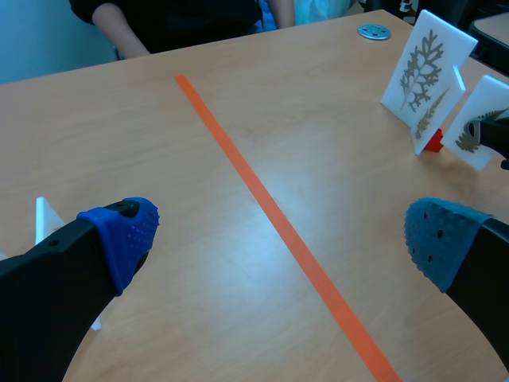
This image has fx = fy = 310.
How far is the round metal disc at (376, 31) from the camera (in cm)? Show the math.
Real span: about 7.4 cm
Opposite edges: (357, 30), (390, 33)
Span in the image = sqrt((390 - 357)^2 + (33 - 30)^2) = 33 px
Distance = focal length * real span / span in the image = 310 * 7.4 / 33 = 69.5 cm
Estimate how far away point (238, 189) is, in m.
0.400
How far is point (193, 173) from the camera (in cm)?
41.3
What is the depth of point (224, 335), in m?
0.292
